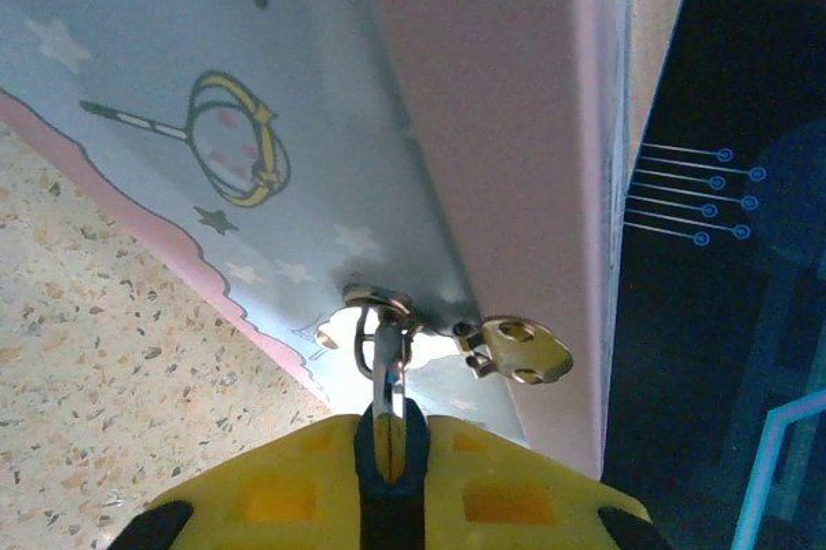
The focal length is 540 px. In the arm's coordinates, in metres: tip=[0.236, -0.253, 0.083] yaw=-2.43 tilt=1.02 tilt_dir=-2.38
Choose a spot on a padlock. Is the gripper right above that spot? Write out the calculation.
Padlock: at (386, 341)
Where the gripper would land: (138, 325)
Offset right in the image ≈ 0.004 m
Offset up in the image ≈ 0.019 m (as if seen from straight overhead; perspective puts the point's pixel below the landing spot)
Image right, in the arm's axes = (cos(yaw), sin(yaw)) = (cos(-2.43), sin(-2.43)) = (-0.757, -0.653)
Image up, in the arm's axes = (-sin(yaw), cos(yaw)) = (0.653, -0.757)
Move = offset right · image right + offset up · image up = 0.004 · (-0.757, -0.653) + 0.019 · (0.653, -0.757) = (0.009, -0.017) m
Goal = tip + move = (0.236, -0.253) + (0.009, -0.017) = (0.245, -0.270) m
Distance to move = √(0.009² + (-0.017)²) = 0.019 m
Lined up (within 0.02 m)? 0.019 < 0.02, so yes
